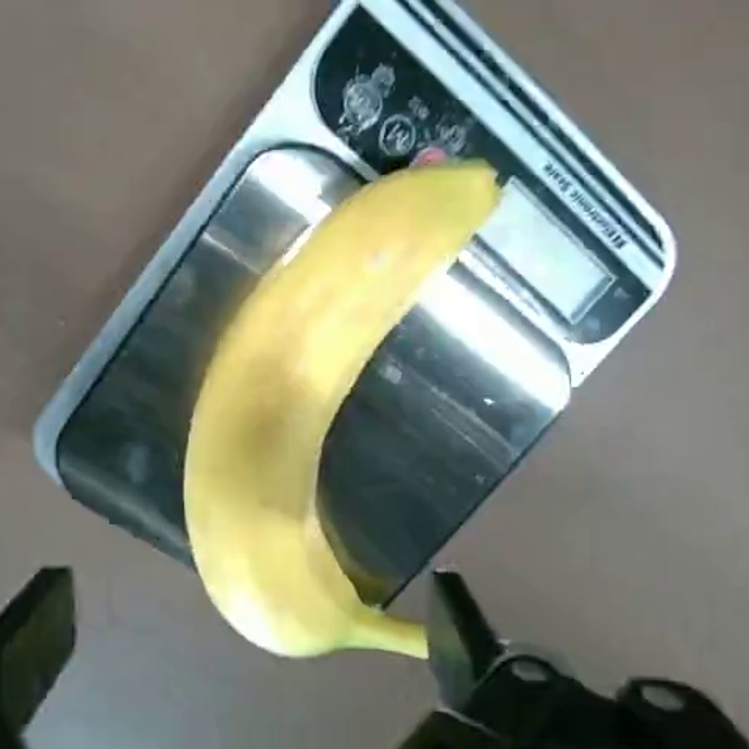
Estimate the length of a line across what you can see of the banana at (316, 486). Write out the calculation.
Physical size ≈ 15.3 cm
Opposite edges: (290, 655), (363, 187)
Size in pixels = √((363 - 290)² + (655 - 187)²) = 474 px
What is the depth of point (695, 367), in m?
0.250
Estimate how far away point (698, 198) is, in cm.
22.7
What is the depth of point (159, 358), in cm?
20.8
